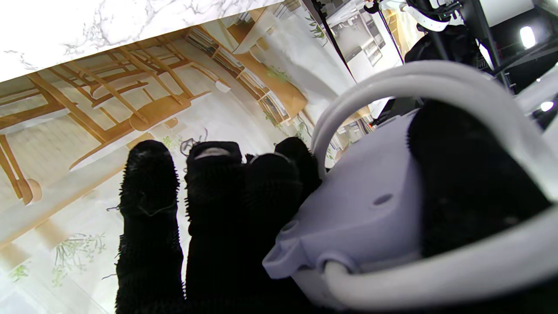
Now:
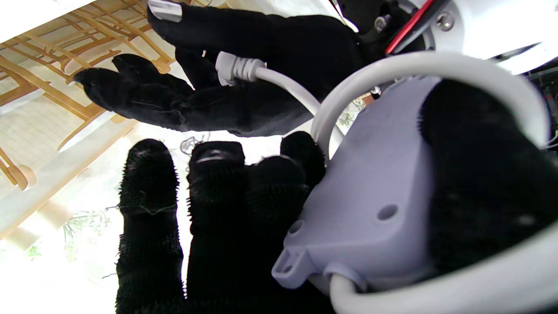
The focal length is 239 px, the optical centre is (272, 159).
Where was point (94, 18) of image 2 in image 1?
[129, 51]
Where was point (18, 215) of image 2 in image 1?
[15, 230]
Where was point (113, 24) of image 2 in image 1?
[146, 58]
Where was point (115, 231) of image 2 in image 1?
[107, 259]
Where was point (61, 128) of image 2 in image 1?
[77, 148]
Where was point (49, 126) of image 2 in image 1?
[66, 144]
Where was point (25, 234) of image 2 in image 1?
[17, 251]
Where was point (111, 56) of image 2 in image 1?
[138, 87]
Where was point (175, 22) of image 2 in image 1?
moved
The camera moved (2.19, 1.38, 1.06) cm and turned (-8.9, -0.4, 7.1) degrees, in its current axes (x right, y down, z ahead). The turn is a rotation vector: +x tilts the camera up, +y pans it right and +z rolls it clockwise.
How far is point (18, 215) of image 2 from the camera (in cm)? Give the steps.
Same point in image 1: (15, 230)
Lens distortion: too large to triangulate
Estimated depth ≈ 41.2 cm
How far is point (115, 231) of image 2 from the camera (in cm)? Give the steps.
Same point in image 1: (107, 259)
Lens distortion: small
Without the rotation = (107, 259) rotated by (8.9, 0.4, -7.1) degrees = (129, 235)
Disparity in x = 129 - 115 = 14 px
Pixels from centre = 129 - 272 = -143 px
Depth = (focal length × move right - pixels from centre × move ahead) / disparity = (239 × 2.19 - (-143) × 1.06) / 14 = (523.41 - (-151.58)) / 14 = 674.99 / 14 = 48.2 cm
